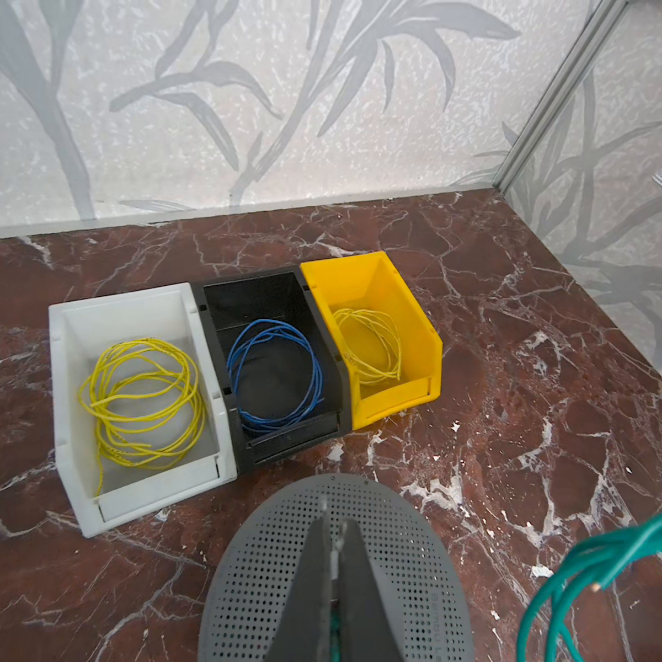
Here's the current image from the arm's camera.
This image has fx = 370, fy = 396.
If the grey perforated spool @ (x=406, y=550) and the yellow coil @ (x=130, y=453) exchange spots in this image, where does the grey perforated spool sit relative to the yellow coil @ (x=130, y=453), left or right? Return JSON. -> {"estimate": "left"}
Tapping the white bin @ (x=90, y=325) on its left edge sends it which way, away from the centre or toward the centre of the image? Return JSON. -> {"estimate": "toward the centre"}
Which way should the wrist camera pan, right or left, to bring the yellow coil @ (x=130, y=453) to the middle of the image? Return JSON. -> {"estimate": "left"}
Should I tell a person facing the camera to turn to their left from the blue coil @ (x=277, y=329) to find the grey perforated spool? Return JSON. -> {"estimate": "yes"}
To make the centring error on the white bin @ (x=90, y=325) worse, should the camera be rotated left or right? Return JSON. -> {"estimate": "right"}
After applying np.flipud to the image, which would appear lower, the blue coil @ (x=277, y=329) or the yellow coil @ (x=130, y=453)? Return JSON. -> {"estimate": "the blue coil"}
